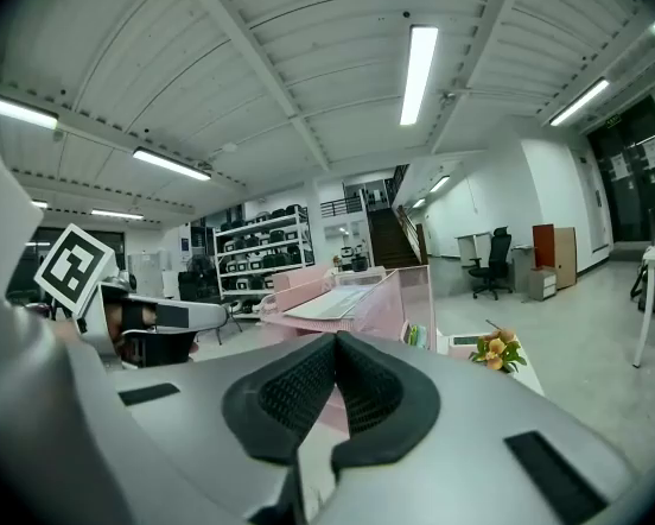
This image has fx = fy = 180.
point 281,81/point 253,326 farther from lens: point 253,326
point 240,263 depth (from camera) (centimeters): 346
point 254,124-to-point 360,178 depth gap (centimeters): 303
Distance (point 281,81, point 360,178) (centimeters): 395
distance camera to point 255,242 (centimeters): 338
